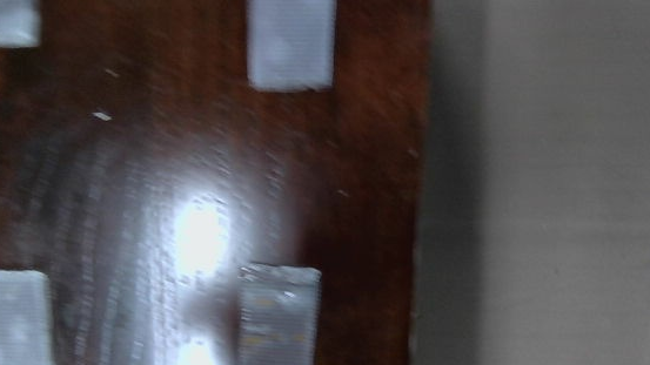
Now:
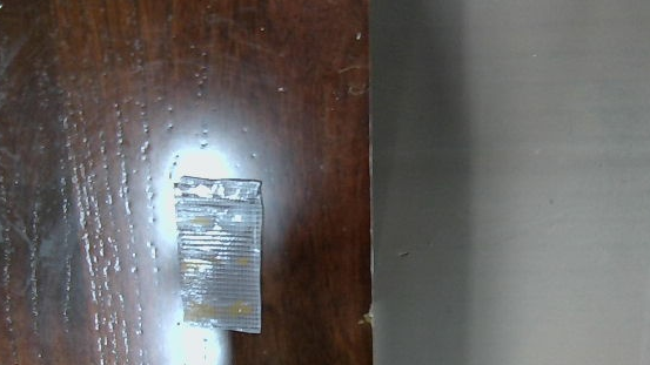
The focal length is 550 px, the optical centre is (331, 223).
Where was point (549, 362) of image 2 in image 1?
out of view
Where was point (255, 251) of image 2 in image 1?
[310, 329]
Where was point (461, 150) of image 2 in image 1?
[474, 222]
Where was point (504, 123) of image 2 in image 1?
[515, 199]
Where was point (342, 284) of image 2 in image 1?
[386, 362]
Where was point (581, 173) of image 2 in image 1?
[583, 247]
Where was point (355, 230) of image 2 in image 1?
[400, 315]
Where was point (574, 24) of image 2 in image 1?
[579, 113]
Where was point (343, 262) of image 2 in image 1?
[388, 342]
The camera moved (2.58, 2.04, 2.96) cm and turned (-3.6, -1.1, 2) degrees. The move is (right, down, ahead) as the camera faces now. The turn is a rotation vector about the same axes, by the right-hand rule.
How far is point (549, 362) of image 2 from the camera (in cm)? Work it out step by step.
Same point in image 1: out of view, so can't triangulate
Estimated depth ≈ 42.9 cm
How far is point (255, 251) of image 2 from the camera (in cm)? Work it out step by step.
Same point in image 1: (310, 329)
Lens distortion: small
Without the rotation = (310, 329) rotated by (3.6, 1.1, -2) degrees = (324, 294)
Shift in x = 324 - 255 = 69 px
Pixels from centre = 324 - 331 = -7 px
Depth = (focal length × move right - pixels from centre × move ahead) / shift = (550 × 2.58 - (-7) × 2.96) / 69 = (1419 - (-20.72)) / 69 = 1439.72 / 69 = 20.9 cm
